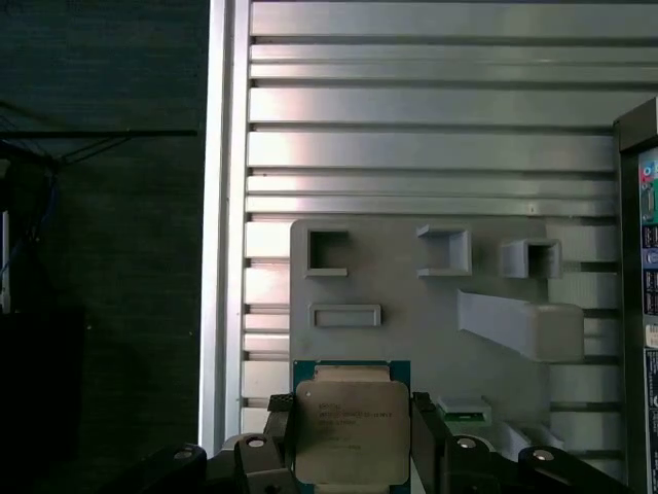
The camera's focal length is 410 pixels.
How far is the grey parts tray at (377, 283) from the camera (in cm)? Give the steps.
True size ≈ 14.7 cm
Edge pixels: (435, 396), (436, 221)
Size in pixels = sqrt((436 - 435)^2 + (396 - 221)^2) = 175 px
Depth = focal length * true size / size in pixels = 410 * 14.7 / 175 = 34.4 cm
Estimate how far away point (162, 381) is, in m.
1.170
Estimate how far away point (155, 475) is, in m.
0.093
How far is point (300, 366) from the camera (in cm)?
17.0
